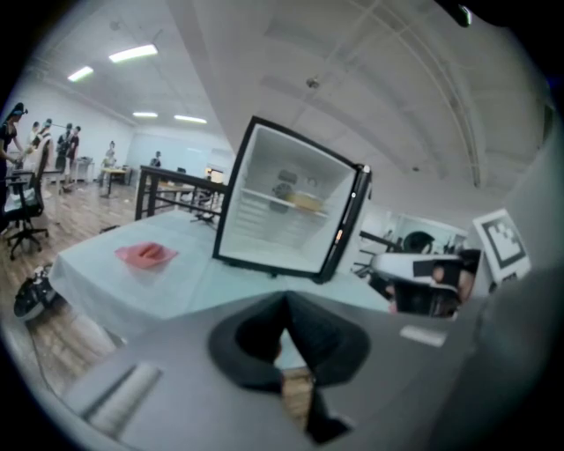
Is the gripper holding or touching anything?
There seems to be a light brown item between the gripper's dark fingers, but it is hard to tell what it is.
Estimate depth: the spot at pixel 349,208. I need it in feet.
1.4 feet
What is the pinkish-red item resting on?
It is resting on the table with the pale cloth.
Which has the lower depth value, the container at 306,203 or the spot at pixel 276,221?
the container at 306,203
Tell me the distance from the camera to the spot at pixel 286,144. I need it in feet.
1.3 feet
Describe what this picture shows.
A wide-angle view over a gripper shows an open mini fridge and a pinkish-red item on a cloth-covered table, in a large room with people in the background.
